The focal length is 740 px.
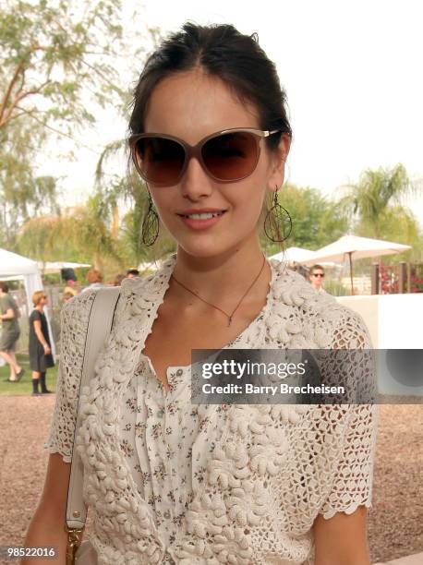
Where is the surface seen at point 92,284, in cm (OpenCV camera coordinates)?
(-129, 3, 799)

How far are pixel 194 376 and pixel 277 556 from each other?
21 centimetres

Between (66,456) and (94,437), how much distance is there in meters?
0.10

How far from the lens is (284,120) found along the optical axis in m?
0.96

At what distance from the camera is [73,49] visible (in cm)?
1209

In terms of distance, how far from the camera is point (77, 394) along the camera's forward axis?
0.90 metres

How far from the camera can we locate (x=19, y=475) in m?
6.23

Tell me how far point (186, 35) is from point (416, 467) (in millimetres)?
5674

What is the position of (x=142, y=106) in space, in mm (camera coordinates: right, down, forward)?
(-83, -213, 892)

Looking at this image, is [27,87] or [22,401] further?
[27,87]

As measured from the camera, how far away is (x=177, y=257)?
943 millimetres

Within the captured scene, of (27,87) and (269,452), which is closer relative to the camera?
(269,452)

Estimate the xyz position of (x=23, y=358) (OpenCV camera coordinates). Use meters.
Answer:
(-3.48, 1.41, 13.66)

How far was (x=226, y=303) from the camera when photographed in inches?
35.5

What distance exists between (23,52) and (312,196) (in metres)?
17.7

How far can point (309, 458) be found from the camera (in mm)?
806

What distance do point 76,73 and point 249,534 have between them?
12315mm

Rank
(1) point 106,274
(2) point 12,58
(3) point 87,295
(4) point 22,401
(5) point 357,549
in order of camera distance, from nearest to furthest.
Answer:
(5) point 357,549
(3) point 87,295
(4) point 22,401
(2) point 12,58
(1) point 106,274

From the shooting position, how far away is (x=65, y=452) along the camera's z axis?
904 millimetres

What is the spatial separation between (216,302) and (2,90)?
12.3 metres

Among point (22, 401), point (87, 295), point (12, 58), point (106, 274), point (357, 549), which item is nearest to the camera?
point (357, 549)

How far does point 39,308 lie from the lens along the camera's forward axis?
29.0 feet
